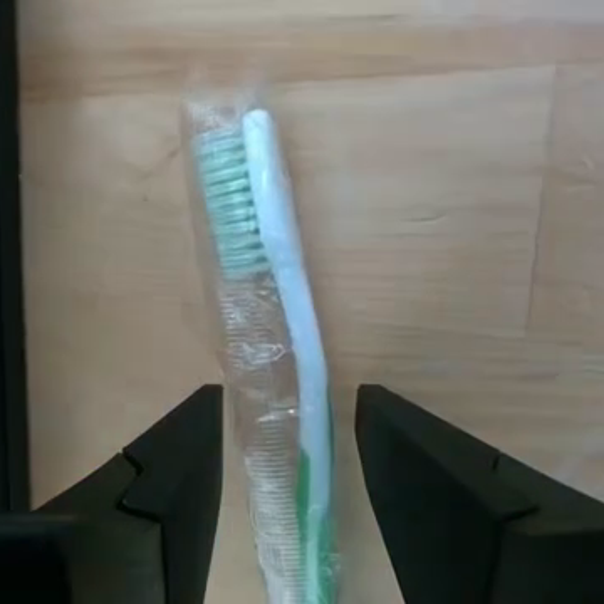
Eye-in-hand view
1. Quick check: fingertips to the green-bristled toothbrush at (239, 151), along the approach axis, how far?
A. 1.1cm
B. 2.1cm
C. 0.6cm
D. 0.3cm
B
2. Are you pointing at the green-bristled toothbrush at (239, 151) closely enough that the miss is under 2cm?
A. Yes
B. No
B
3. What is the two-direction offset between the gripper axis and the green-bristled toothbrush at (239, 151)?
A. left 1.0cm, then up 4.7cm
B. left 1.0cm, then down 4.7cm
A
